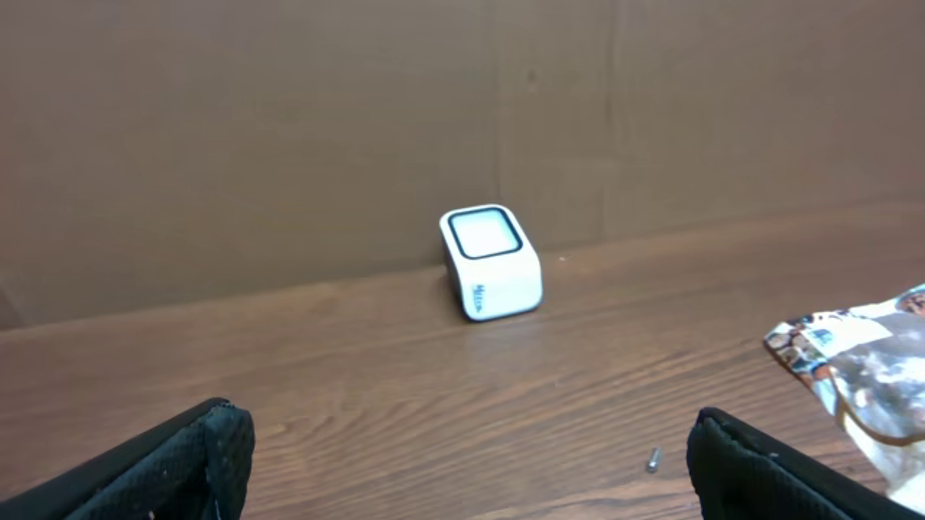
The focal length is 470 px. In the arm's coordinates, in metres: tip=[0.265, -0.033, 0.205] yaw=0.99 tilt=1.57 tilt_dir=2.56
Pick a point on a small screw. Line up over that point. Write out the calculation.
Small screw: pixel (656, 452)
Where the gripper would land: below the image
Gap right in the image ≈ 0.128 m
Gap up in the image ≈ 0.175 m
Image right, in the arm's axes = (cos(yaw), sin(yaw)) = (cos(0.99), sin(0.99)) = (0.549, 0.836)
Image up, in the arm's axes = (-sin(yaw), cos(yaw)) = (-0.836, 0.549)
Move = gap right × image right + gap up × image up = 0.128 × (0.549, 0.836) + 0.175 × (-0.836, 0.549) = (-0.076, 0.203) m
Target = tip + move = (0.265, -0.033) + (-0.076, 0.203) = (0.189, 0.170) m
Distance to move = √((-0.076)² + 0.203²) = 0.217 m
Lined up to begin with (within 0.02 m)? 0.217 ≥ 0.02, so no
